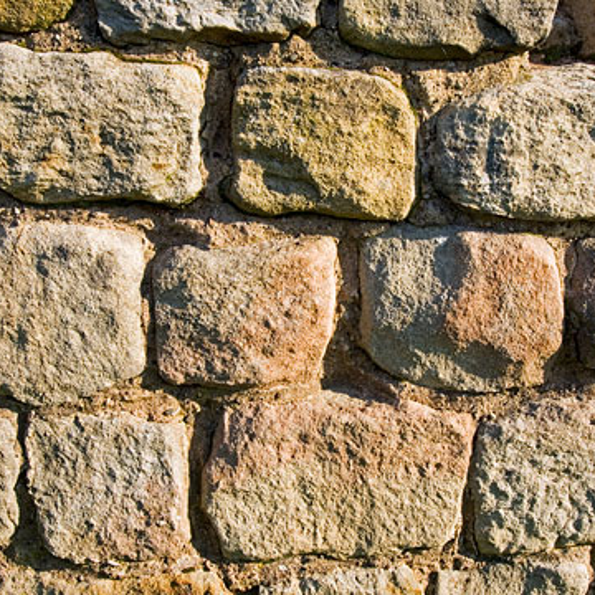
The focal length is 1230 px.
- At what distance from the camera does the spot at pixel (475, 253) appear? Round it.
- roughly 1.6 metres
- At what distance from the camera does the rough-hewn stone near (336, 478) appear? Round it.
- roughly 1.6 metres
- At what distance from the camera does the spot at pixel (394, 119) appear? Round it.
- roughly 1.6 metres
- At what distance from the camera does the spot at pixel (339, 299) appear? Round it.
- roughly 1.6 metres
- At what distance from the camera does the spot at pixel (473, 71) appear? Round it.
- roughly 1.6 metres
